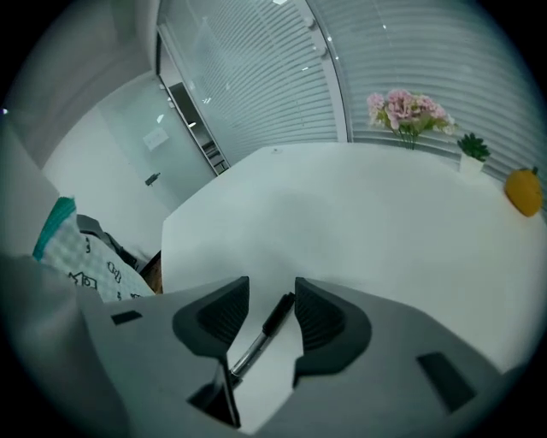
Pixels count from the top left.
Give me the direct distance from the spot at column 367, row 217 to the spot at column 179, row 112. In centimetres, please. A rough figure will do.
228
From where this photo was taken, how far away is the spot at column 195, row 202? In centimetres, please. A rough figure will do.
44
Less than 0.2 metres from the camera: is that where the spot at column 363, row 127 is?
No
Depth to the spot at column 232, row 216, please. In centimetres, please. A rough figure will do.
28
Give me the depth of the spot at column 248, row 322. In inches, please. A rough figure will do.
5
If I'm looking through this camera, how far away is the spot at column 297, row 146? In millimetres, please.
439
